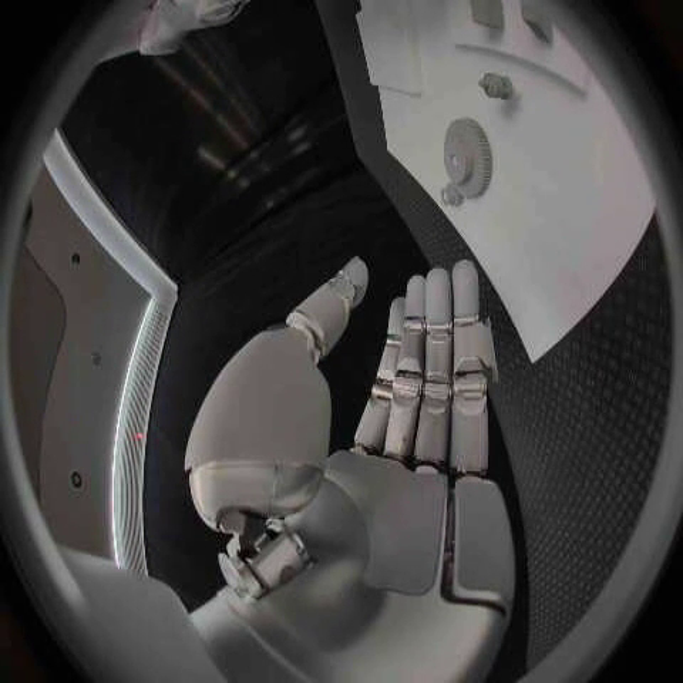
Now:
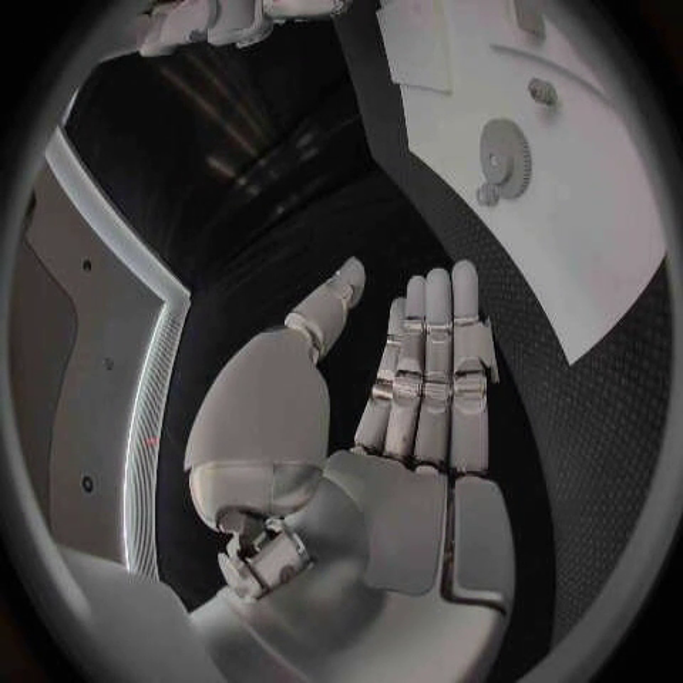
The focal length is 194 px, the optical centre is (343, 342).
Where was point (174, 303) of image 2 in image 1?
[161, 297]
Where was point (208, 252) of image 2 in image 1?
[197, 245]
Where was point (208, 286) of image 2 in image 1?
[195, 280]
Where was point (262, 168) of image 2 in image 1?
[253, 161]
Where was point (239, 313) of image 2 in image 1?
[226, 307]
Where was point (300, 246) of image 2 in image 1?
[288, 242]
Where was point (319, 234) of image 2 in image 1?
[306, 230]
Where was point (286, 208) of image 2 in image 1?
[275, 202]
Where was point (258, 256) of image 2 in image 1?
[246, 251]
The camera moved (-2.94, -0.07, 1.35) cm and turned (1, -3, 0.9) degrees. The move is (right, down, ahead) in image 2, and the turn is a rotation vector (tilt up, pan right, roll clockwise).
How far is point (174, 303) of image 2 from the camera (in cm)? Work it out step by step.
Match in image 1: (161, 297)
Lens distortion: too large to triangulate
Depth ≈ 126.9 cm
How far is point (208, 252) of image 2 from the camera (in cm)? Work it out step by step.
Match in image 1: (197, 245)
Lens distortion: too large to triangulate
Depth ≈ 121.8 cm
